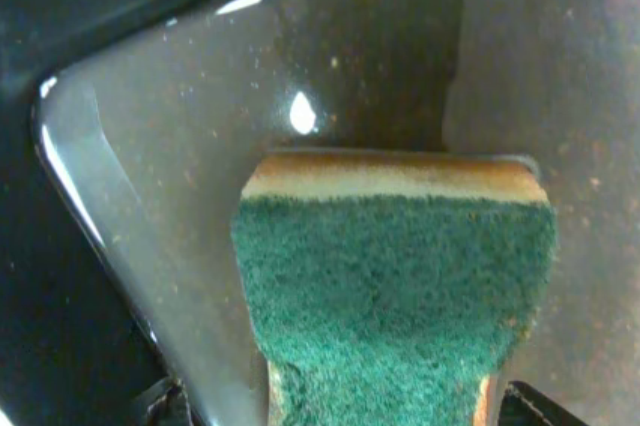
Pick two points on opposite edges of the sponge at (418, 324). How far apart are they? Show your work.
Physical span ~ 5.1 cm
Edges: (253, 324), (529, 324)
Span in the image = 529 - 253 = 276 px
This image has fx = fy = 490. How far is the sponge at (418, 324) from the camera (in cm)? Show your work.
Depth = focal length * physical span / span in the image = 490 * 5.1 / 276 = 9.1 cm
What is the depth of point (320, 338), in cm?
8.8
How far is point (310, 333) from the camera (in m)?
0.088
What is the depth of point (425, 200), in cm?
8.2
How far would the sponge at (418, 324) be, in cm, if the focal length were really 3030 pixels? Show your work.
Depth = focal length * physical span / span in the image = 3030 * 5.1 / 276 = 56.0 cm
